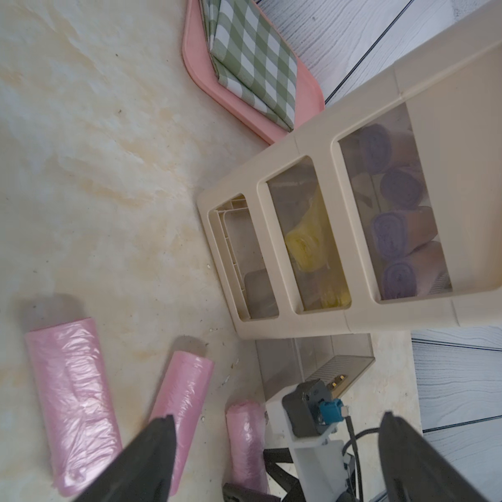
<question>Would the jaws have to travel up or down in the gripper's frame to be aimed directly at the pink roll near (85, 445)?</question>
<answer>Go down.</answer>
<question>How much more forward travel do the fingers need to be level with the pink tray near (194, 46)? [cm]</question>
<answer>Around 35.5 centimeters forward.</answer>
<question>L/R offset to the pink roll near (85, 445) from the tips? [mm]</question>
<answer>It comes to 116 millimeters left.</answer>
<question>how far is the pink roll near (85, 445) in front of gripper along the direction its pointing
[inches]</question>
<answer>1.9 inches forward.</answer>
